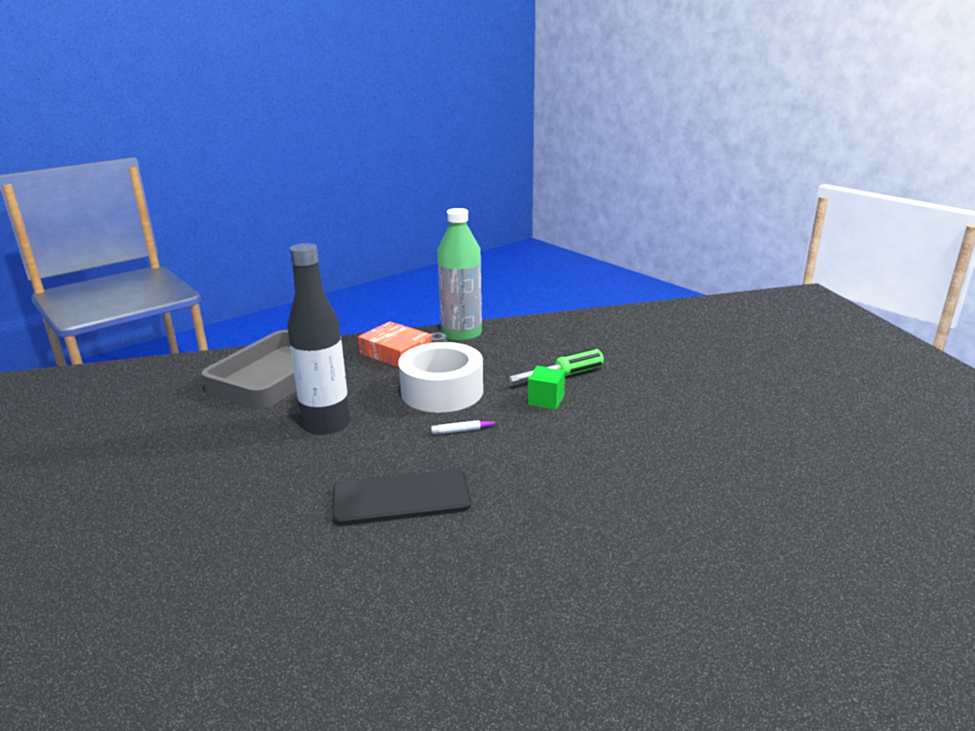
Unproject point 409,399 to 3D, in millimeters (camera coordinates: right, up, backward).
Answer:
(-103, -44, -972)

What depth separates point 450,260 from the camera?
110.2 centimetres

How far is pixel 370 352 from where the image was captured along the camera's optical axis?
1.103 metres

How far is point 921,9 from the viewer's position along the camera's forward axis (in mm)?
2558

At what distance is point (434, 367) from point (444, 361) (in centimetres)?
1.7

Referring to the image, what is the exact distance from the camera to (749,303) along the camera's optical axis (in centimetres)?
127.6

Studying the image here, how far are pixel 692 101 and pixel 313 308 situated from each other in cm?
297.9

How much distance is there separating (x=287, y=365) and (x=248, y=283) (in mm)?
2521

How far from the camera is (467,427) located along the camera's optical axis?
35.92 inches

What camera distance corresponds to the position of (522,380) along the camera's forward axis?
1.011m

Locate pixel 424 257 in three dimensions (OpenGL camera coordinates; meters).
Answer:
(-0.343, 0.590, -4.029)

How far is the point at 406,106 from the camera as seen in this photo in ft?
11.952

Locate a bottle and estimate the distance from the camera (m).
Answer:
[316, 348], 0.863 m

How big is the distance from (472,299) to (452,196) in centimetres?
299.0

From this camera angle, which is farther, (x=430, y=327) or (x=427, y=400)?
(x=430, y=327)

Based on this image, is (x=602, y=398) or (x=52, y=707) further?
(x=602, y=398)

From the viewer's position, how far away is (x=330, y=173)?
11.503 feet

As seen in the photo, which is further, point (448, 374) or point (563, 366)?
point (563, 366)
